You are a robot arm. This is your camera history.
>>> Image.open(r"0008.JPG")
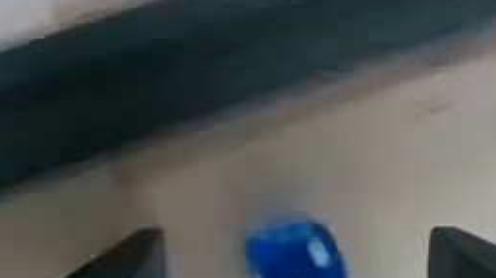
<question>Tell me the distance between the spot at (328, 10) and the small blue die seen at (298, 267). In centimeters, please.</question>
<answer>4.3 cm</answer>
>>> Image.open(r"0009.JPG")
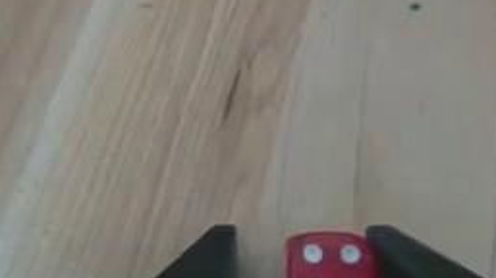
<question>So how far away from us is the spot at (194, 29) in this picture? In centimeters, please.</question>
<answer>12.7 cm</answer>
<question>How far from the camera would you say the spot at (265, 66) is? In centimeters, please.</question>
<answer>12.5 cm</answer>
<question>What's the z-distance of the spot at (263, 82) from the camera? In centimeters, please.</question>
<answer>12.3 cm</answer>
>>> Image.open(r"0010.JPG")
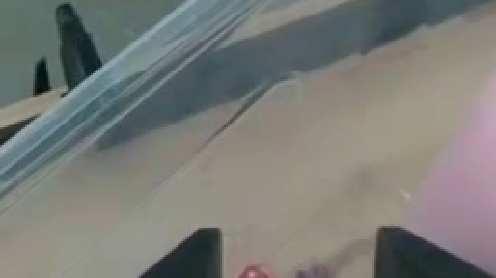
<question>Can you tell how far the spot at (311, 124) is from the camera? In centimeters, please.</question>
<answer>31.6 cm</answer>
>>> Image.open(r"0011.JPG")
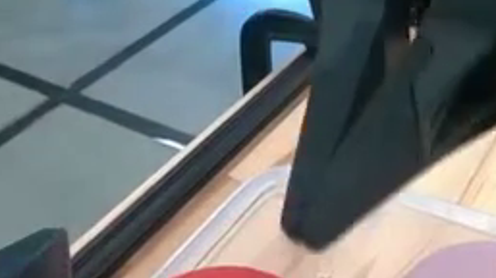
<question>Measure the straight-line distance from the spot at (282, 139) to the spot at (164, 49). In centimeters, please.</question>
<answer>201.2 cm</answer>
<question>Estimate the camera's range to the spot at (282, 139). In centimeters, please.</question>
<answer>53.3 cm</answer>
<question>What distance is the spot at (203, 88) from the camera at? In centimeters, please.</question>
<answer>222.1 cm</answer>
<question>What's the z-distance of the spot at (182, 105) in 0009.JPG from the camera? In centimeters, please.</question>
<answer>12.1 cm</answer>
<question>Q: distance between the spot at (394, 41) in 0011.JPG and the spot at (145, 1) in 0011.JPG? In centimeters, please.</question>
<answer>284.2 cm</answer>
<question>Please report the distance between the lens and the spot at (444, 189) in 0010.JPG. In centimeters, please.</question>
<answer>12.9 cm</answer>
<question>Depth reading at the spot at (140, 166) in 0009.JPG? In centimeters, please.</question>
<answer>11.6 cm</answer>
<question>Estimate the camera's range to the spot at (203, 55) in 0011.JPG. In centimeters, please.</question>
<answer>242.2 cm</answer>
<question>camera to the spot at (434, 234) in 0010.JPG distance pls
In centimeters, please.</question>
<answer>13.0 cm</answer>
